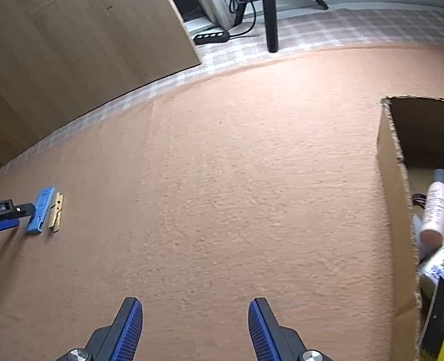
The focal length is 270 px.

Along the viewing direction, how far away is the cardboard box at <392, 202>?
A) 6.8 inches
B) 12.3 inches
A) 6.8 inches
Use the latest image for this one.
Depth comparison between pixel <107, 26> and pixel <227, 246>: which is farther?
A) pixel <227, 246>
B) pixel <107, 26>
B) pixel <107, 26>
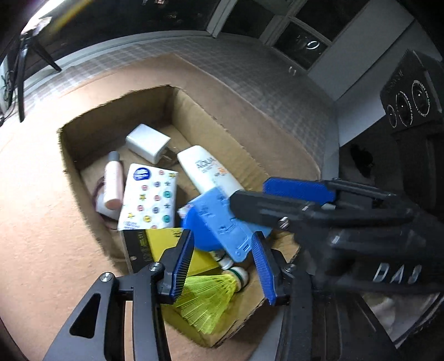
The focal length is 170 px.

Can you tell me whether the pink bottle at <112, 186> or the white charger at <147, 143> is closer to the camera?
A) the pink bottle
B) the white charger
A) the pink bottle
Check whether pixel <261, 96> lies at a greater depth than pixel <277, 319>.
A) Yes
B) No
A) Yes
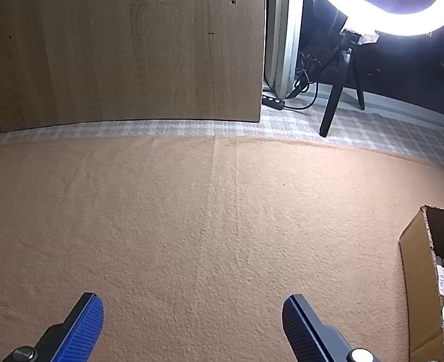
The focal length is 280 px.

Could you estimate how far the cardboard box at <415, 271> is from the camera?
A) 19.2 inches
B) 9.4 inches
B) 9.4 inches
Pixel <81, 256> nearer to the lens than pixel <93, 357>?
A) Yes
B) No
B) No
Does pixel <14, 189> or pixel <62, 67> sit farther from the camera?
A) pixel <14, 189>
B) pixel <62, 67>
B) pixel <62, 67>
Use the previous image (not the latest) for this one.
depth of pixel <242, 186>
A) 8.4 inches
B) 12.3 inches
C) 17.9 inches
A) 8.4 inches
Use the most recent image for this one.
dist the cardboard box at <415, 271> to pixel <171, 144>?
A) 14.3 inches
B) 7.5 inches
A) 14.3 inches
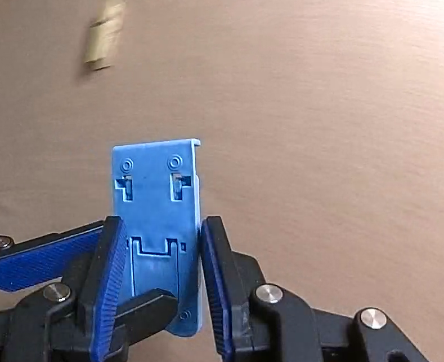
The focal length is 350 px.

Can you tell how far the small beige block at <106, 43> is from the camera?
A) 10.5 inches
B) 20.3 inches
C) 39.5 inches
A) 10.5 inches
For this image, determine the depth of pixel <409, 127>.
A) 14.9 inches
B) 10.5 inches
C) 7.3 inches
C) 7.3 inches
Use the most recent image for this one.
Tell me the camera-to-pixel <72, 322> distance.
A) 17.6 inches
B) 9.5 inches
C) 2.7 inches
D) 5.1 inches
C) 2.7 inches
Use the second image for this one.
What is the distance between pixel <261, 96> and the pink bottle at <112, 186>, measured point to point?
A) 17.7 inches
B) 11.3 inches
A) 17.7 inches
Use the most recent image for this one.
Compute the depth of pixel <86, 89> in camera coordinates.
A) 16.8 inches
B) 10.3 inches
B) 10.3 inches
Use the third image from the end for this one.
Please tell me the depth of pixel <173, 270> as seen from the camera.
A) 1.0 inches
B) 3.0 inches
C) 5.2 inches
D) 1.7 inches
B) 3.0 inches
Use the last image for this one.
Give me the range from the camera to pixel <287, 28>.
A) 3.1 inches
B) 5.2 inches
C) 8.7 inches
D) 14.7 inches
C) 8.7 inches
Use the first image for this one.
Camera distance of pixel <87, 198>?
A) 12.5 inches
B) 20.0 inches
A) 12.5 inches
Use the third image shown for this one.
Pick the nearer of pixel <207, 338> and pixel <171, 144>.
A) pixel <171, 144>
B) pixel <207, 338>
B) pixel <207, 338>
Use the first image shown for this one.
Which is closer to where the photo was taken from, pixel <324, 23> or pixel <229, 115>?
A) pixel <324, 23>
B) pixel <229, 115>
B) pixel <229, 115>
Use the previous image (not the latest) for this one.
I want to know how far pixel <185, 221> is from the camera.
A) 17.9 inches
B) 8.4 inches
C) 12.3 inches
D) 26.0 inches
C) 12.3 inches
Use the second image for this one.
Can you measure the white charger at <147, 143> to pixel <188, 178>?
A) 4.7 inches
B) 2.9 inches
B) 2.9 inches
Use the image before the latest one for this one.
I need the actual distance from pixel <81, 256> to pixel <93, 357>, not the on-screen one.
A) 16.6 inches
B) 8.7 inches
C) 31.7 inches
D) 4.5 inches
D) 4.5 inches
